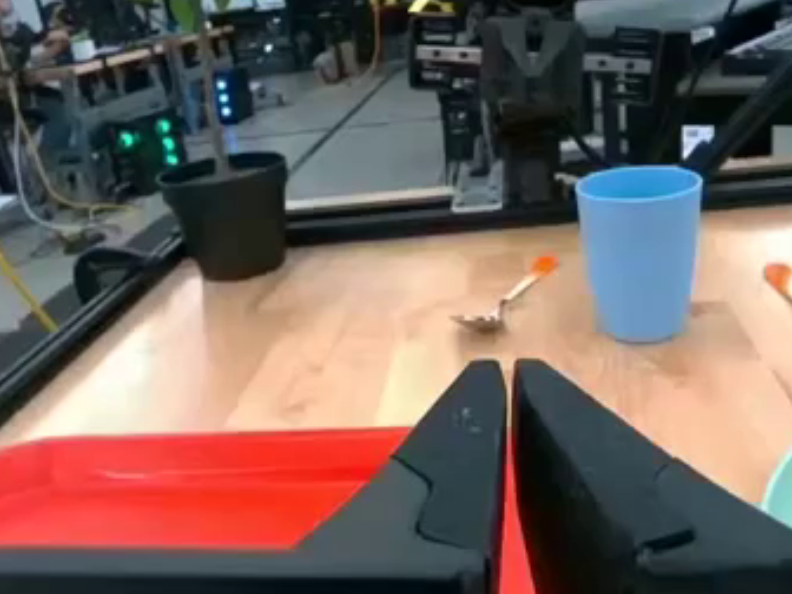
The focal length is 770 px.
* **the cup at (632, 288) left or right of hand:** right
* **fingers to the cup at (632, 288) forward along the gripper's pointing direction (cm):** 35.9
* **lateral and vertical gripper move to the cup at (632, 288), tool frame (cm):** right by 11.6, down by 12.0
